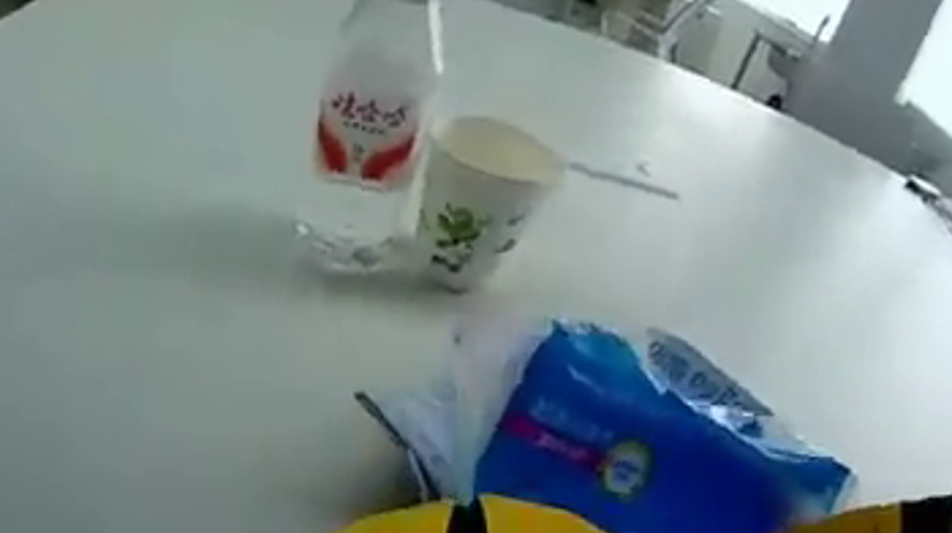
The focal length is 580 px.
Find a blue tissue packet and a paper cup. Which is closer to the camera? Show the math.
Blue tissue packet: at (654, 463), depth ≈ 15.7 cm
Paper cup: at (482, 197), depth ≈ 28.7 cm
Comparison: 15.7 < 28.7
Closer to the camera: blue tissue packet
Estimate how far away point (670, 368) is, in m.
0.31
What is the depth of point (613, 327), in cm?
34.7
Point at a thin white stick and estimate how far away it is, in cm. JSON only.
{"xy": [626, 180], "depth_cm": 52.7}
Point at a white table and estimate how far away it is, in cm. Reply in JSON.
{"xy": [42, 363], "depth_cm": 20.1}
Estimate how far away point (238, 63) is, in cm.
48.2
